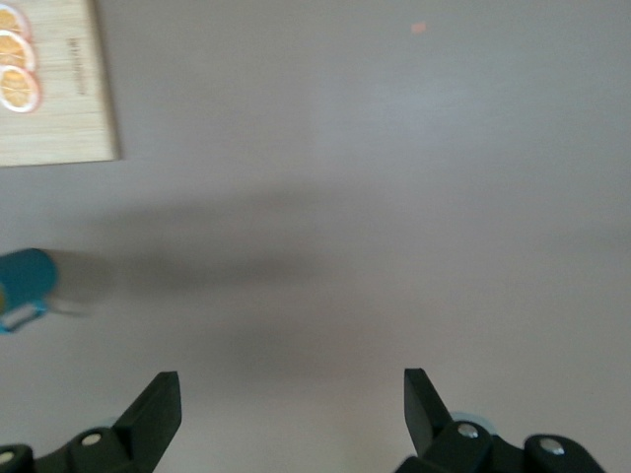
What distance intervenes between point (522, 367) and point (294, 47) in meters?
0.547

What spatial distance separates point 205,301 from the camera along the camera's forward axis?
57.3 centimetres

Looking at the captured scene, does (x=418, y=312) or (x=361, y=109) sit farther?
(x=418, y=312)

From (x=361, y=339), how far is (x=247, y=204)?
0.845 feet

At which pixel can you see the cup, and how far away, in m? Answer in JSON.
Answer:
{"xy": [25, 279], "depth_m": 0.514}

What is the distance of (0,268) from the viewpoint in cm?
49.2

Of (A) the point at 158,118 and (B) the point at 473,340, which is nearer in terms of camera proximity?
(A) the point at 158,118

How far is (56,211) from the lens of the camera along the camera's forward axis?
0.559 metres

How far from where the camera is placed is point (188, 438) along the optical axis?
63.5cm

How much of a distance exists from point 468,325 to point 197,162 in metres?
0.448

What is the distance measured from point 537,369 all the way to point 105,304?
2.166ft

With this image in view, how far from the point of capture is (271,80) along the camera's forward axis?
0.492m

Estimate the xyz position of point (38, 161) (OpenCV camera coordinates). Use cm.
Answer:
(-38.6, -10.6, 52.2)

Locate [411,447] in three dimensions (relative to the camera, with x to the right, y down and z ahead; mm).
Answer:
(149, 334, 602)

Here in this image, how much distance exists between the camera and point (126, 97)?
51.1cm

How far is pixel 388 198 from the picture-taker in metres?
0.515

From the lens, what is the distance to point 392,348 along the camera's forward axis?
56.6 centimetres
